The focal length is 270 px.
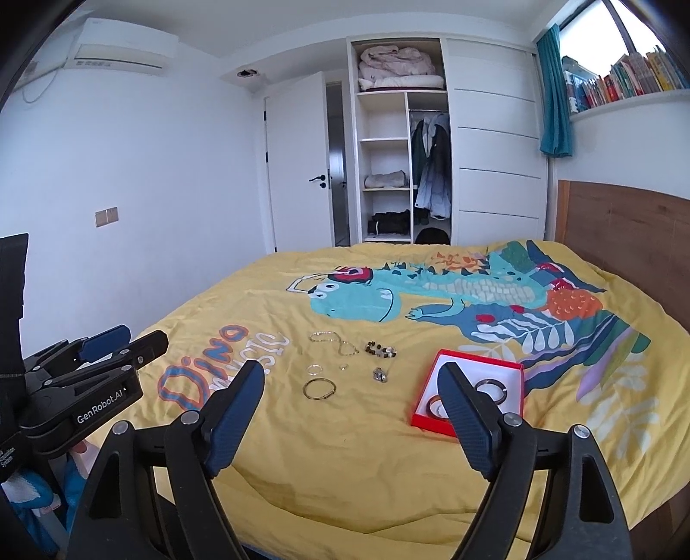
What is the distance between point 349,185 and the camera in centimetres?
226.9

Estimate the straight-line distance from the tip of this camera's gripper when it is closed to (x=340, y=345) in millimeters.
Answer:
572

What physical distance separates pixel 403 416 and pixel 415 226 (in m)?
1.828

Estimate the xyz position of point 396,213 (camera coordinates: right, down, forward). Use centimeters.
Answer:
(35.0, -61.2, 194.7)

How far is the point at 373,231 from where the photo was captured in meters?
2.051

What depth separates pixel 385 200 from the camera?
210.8 cm

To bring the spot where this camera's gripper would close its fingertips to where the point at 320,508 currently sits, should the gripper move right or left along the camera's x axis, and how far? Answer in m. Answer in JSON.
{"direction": "left", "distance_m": 0.045}

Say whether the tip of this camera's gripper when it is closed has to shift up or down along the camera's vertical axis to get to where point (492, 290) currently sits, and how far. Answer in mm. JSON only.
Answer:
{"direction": "up", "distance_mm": 52}

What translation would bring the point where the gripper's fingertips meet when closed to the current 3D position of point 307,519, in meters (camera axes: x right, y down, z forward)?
(-0.063, 0.283, 0.142)

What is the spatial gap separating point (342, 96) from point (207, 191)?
146.7 cm

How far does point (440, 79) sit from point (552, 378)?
1.967 m

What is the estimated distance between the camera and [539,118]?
3.969 ft

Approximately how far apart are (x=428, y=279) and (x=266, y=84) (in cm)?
253.4

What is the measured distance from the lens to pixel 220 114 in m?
1.751

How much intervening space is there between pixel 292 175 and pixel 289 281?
1.526 metres

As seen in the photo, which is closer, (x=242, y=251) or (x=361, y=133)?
(x=361, y=133)

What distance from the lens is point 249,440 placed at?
402mm

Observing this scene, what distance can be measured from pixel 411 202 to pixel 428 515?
182.6cm

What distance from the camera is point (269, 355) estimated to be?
0.657m

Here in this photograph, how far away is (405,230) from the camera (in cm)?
193.7

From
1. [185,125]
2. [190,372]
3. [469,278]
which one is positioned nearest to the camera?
[190,372]

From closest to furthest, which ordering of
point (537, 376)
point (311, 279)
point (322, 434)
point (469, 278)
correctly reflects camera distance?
point (322, 434), point (537, 376), point (469, 278), point (311, 279)

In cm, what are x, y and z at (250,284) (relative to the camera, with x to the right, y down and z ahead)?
(-45.9, -4.6, 115.6)

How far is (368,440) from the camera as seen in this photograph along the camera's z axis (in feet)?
1.344

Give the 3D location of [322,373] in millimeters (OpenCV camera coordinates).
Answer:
(-66, 183, 596)

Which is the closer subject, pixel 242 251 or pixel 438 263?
pixel 438 263

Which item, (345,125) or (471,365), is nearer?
(471,365)
